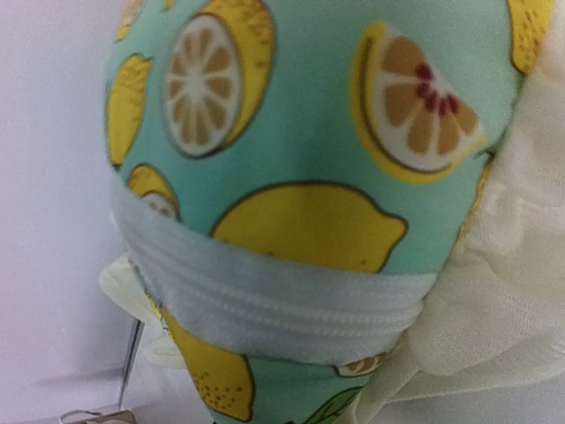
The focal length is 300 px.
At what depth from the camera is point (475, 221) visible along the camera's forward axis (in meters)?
0.060

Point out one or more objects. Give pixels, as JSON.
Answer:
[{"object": "lemon-print pillow", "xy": [300, 132]}]

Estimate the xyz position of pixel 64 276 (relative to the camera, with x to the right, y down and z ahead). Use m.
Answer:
(-0.214, 0.065, 0.250)

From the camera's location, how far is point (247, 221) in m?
0.057

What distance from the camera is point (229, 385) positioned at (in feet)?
0.216

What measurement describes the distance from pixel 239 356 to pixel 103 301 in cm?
31.7

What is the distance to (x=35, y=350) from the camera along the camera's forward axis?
0.313 m

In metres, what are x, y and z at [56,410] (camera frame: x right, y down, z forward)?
(-0.539, 0.483, 0.494)

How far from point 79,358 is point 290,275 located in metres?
0.490

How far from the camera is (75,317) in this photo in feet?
0.989

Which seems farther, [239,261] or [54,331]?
[54,331]

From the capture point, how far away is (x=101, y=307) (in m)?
0.310

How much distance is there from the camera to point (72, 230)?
22.4cm

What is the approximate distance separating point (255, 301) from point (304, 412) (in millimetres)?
31

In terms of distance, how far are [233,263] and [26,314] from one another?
14.22 inches

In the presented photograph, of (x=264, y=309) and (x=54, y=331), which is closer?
(x=264, y=309)

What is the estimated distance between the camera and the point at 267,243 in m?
0.058
